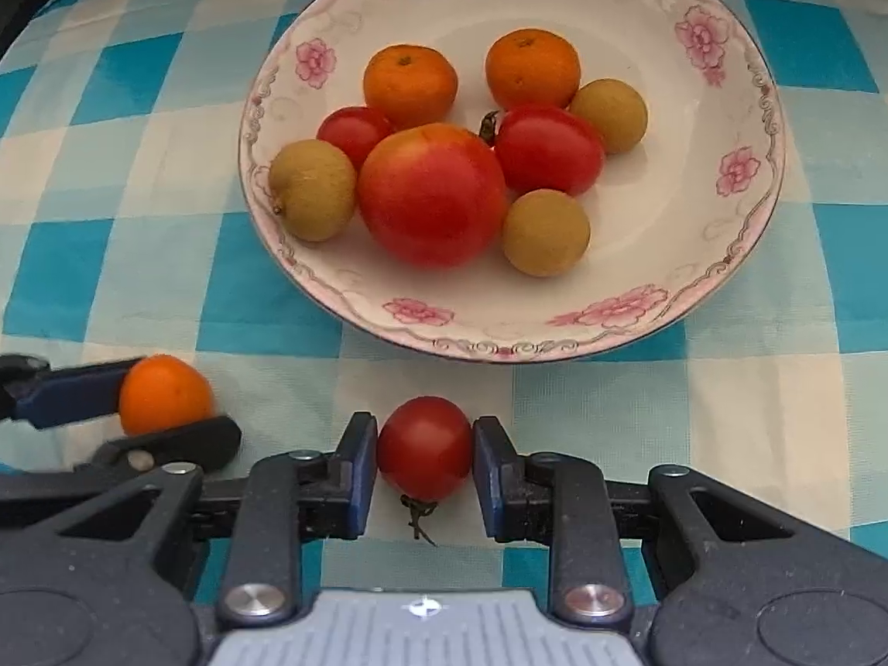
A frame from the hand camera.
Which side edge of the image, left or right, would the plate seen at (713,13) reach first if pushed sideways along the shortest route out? Right
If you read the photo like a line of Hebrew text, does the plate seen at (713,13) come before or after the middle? Before
